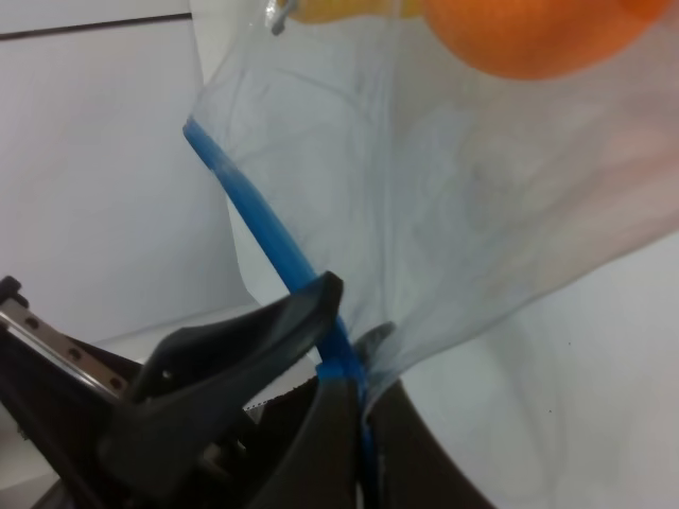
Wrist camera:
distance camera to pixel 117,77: 75.2cm
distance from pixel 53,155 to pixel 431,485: 78.0cm
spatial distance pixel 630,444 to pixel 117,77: 69.6cm
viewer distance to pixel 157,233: 87.4cm
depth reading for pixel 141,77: 76.1cm
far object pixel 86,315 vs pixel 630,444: pixel 86,315
